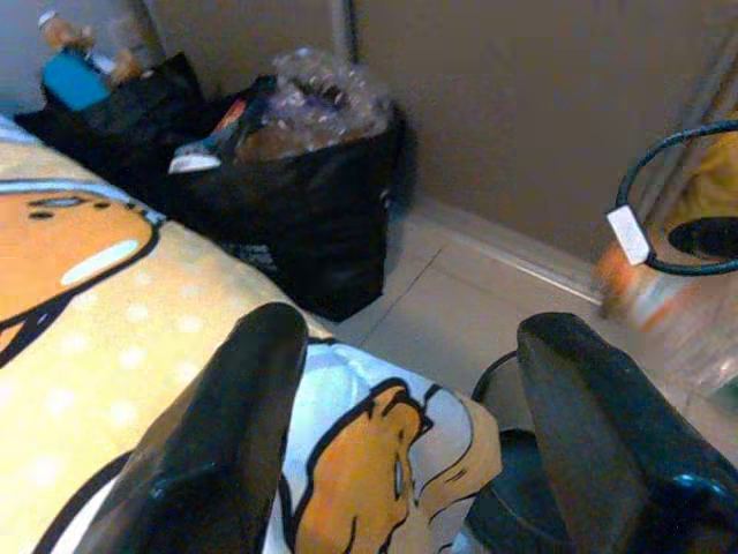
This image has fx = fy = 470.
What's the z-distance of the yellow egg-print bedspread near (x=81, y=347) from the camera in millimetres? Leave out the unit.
220
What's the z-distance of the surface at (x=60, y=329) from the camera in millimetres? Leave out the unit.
226
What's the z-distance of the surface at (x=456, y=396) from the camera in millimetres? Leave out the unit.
365
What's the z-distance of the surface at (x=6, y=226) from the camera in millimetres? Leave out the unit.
285
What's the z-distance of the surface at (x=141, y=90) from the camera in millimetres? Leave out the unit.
917
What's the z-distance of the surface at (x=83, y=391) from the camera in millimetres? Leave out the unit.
203
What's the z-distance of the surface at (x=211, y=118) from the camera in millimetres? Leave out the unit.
921
